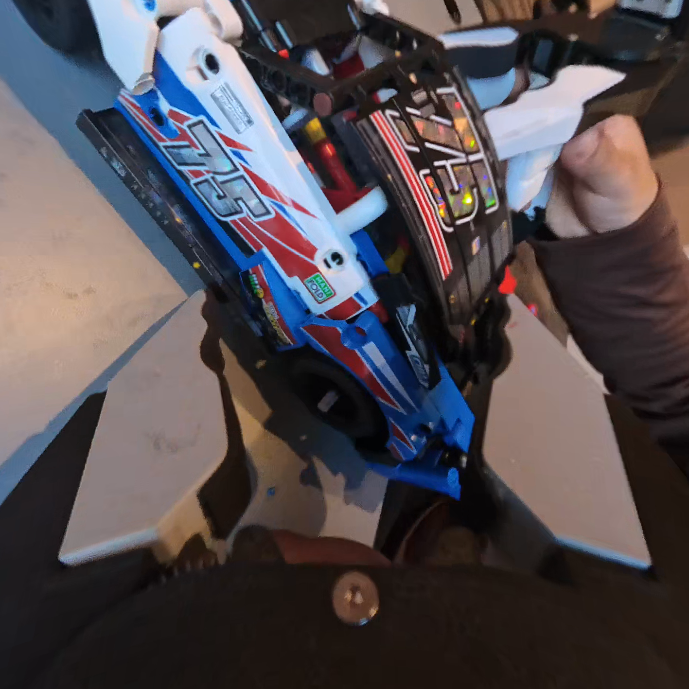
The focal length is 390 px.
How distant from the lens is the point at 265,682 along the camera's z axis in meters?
0.05

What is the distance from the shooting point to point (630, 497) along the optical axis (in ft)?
0.21

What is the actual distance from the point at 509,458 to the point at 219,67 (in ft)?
0.39

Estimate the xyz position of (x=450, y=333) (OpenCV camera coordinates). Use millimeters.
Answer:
(36, -4, 130)

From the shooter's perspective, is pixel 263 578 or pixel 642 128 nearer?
pixel 263 578

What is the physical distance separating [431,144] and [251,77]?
5.4 centimetres

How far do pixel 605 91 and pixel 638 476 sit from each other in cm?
17.5

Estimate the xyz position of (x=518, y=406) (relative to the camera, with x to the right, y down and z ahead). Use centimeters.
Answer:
(3.7, 1.3, 8.2)

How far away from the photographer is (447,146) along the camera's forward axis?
11.3cm

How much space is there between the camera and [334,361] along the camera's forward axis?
141 millimetres

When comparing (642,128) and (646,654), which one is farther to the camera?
(642,128)

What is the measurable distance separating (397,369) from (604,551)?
3.32 inches

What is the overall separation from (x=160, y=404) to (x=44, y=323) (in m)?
0.06

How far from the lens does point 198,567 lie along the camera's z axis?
0.233 ft

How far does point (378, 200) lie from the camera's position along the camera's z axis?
0.373ft

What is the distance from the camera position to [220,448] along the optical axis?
7.6 centimetres

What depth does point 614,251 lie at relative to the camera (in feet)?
0.88

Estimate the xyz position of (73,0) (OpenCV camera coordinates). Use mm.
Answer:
(-73, -93, 103)

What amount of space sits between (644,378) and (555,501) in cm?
35.5

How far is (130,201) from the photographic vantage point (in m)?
0.14
